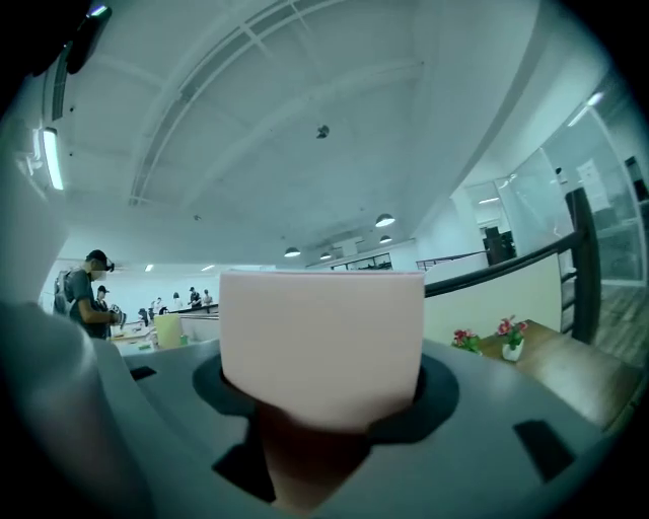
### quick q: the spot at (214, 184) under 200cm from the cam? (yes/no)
no

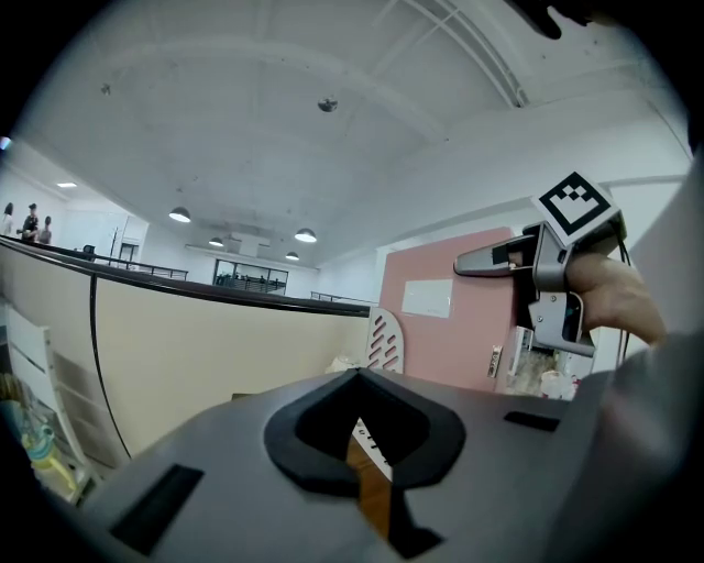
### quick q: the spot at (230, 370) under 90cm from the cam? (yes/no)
yes

